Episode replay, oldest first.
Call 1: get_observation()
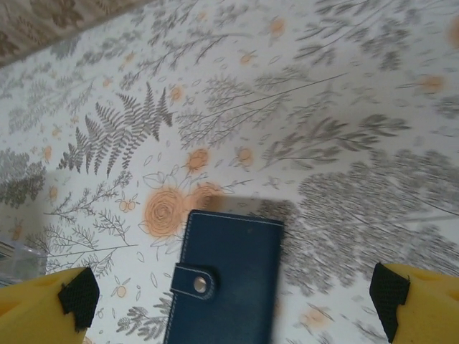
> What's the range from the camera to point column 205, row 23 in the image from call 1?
30.1 centimetres
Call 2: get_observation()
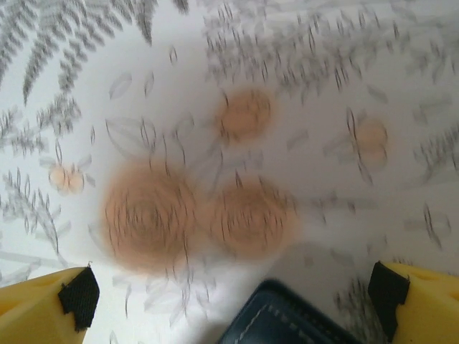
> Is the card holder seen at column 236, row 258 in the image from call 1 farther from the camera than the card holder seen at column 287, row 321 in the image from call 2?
yes
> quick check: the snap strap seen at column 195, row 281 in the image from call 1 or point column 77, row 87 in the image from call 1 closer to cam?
the snap strap seen at column 195, row 281 in the image from call 1
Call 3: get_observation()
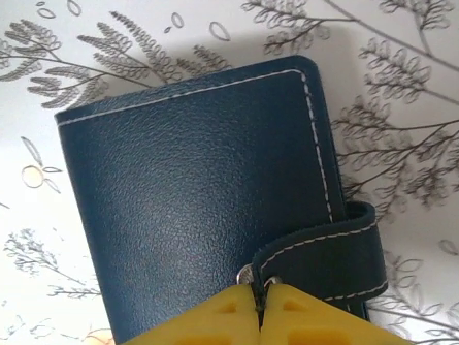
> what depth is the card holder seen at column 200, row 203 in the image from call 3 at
10.5 centimetres
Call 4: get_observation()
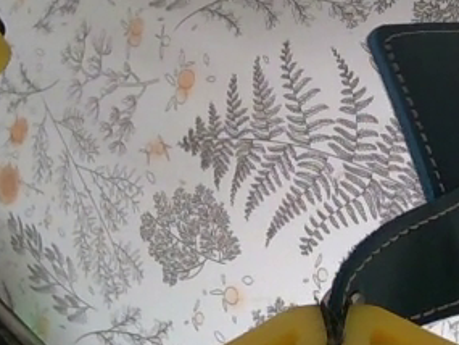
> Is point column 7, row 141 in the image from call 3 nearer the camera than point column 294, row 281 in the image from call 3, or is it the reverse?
point column 294, row 281 in the image from call 3
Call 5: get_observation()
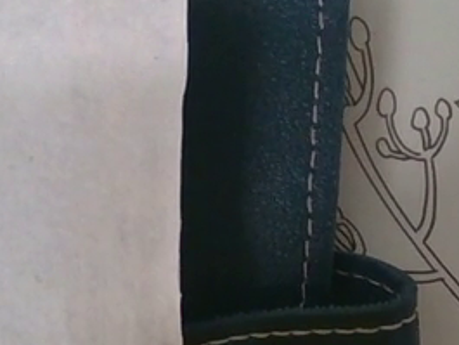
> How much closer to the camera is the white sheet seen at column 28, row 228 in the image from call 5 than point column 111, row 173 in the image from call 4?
31.6 centimetres
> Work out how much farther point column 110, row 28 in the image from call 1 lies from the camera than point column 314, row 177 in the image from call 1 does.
15.2 centimetres
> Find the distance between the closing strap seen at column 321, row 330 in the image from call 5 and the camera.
8.2 centimetres
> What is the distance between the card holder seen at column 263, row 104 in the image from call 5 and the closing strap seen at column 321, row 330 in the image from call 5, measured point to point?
2.9 centimetres
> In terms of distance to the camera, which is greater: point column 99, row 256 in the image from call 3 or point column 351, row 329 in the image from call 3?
point column 99, row 256 in the image from call 3
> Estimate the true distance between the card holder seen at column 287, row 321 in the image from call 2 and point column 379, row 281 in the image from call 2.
3.3 centimetres
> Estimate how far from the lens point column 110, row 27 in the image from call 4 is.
41.0 centimetres
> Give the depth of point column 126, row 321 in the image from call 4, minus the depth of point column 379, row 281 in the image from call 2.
29.6 centimetres
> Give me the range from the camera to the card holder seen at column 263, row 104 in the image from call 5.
8.8 centimetres
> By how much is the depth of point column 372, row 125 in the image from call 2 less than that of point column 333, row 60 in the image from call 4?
19.9 centimetres
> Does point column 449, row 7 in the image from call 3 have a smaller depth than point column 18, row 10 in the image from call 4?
yes
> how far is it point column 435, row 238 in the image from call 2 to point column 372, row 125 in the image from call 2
4.2 centimetres
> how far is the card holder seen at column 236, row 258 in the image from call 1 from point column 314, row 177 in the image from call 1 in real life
8.3 centimetres
